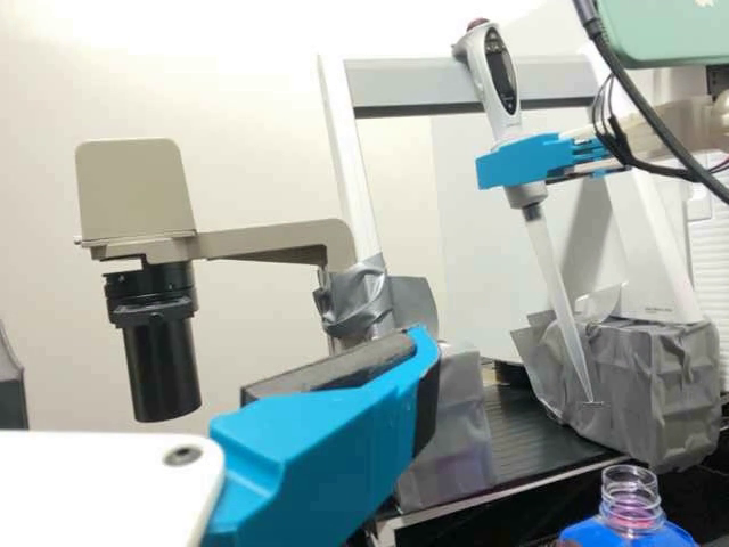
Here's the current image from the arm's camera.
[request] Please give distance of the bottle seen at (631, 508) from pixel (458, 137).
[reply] 51.5 cm.
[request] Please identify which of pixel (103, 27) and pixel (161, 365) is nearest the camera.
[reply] Pixel (161, 365).
